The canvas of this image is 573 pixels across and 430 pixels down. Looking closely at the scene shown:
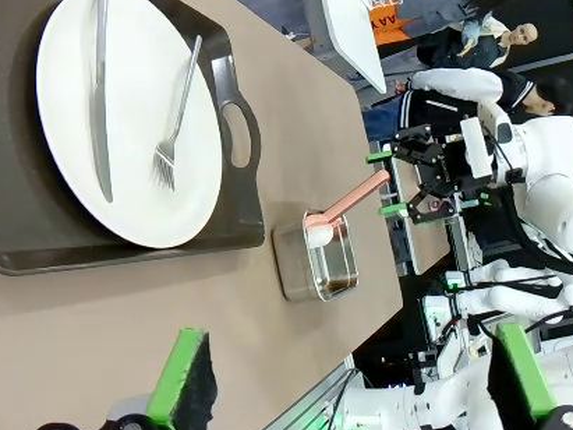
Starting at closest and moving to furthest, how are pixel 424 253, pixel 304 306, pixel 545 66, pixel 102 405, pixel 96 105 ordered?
1. pixel 102 405
2. pixel 96 105
3. pixel 304 306
4. pixel 424 253
5. pixel 545 66

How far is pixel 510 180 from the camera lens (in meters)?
0.68

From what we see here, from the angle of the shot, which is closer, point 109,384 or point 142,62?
point 109,384

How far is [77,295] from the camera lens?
1.216 feet

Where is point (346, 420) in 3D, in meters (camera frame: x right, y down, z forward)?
(0.128, 0.471, 1.089)

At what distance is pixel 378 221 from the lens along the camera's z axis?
1219 mm

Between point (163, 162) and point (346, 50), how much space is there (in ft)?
3.35

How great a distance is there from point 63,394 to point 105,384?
4.4 centimetres

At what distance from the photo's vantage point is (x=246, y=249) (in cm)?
62.1

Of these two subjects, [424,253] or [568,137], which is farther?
[424,253]

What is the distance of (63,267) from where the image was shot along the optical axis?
1.108ft

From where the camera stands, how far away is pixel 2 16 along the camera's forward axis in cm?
33.5

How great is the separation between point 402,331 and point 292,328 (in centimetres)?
152.9

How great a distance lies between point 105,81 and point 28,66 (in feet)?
0.24

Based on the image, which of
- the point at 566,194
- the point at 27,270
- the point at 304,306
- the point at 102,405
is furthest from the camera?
the point at 304,306

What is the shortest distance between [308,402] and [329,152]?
509mm

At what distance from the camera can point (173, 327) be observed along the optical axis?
0.47m

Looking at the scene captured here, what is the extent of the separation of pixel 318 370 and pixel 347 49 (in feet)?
3.18

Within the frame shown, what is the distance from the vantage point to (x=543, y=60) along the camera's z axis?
4221mm

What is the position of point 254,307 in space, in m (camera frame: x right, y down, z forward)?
(-0.040, 0.112, 0.608)

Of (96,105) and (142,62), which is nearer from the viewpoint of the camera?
(96,105)

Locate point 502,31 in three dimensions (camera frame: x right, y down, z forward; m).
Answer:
(1.446, -1.249, 3.058)

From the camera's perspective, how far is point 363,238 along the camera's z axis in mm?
1078
